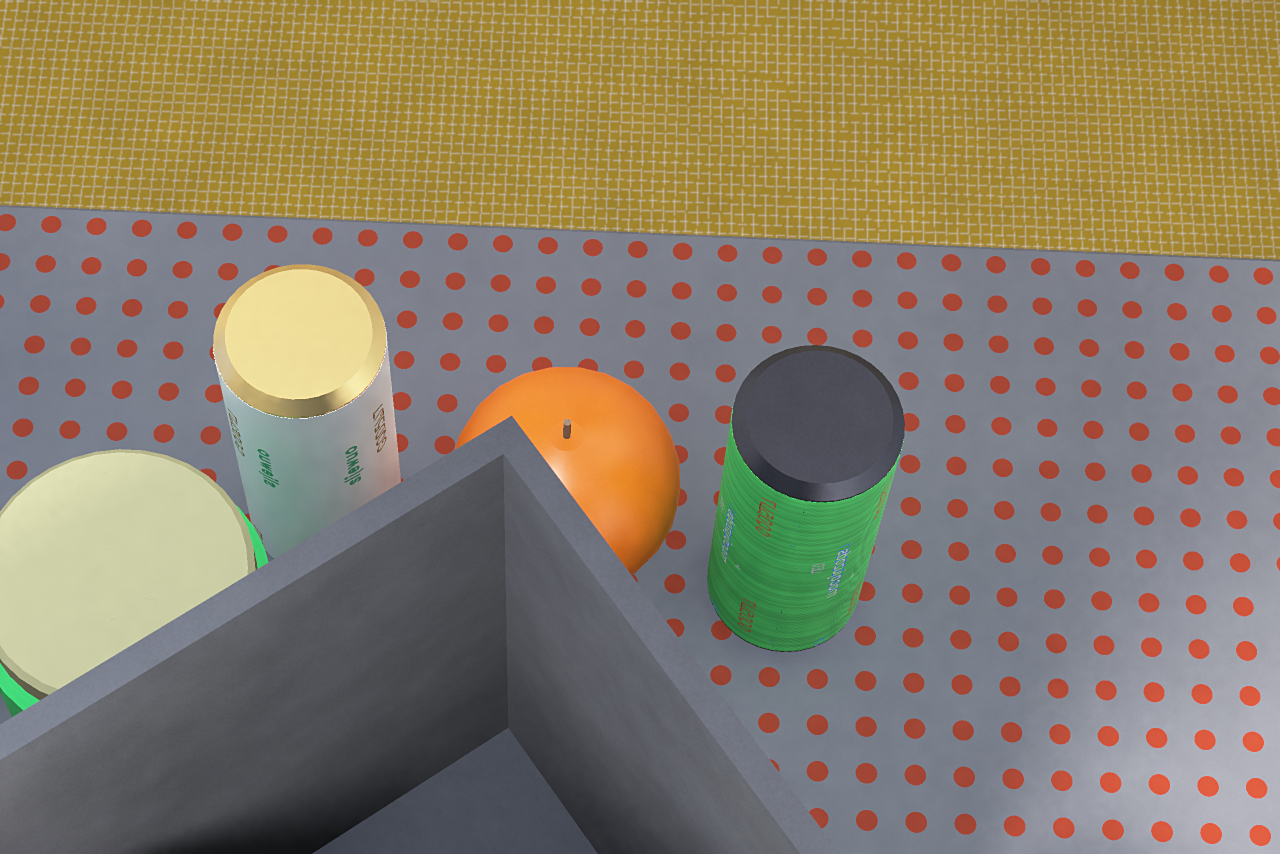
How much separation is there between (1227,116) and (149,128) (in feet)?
2.720

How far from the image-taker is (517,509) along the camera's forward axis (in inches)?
29.45

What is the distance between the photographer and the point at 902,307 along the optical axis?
1.003 m

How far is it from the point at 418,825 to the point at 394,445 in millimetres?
126

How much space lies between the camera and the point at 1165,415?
988 millimetres

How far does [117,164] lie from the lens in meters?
2.068

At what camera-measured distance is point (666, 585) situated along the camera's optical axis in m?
0.952

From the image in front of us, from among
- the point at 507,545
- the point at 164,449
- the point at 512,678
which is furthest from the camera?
the point at 164,449

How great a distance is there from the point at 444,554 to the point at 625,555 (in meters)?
0.153

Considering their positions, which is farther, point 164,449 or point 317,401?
point 164,449

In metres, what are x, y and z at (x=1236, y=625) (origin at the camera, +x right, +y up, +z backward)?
(0.207, -0.069, -0.953)

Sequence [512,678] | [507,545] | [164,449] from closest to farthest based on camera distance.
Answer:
1. [507,545]
2. [512,678]
3. [164,449]

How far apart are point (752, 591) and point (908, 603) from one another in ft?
0.252

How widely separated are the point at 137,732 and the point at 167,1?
1.484 meters

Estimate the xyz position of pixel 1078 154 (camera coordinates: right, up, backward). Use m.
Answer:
(0.337, 0.209, -2.104)

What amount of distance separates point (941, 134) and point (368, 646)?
4.564ft

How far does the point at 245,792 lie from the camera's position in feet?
2.677

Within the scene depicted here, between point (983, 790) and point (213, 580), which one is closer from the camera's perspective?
point (213, 580)

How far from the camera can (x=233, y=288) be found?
3.268 feet

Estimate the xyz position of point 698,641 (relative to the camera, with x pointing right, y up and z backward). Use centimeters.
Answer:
(2.0, -7.4, -94.3)

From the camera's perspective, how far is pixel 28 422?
970 mm

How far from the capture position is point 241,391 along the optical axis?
83.2 centimetres

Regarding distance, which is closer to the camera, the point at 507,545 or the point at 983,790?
the point at 507,545
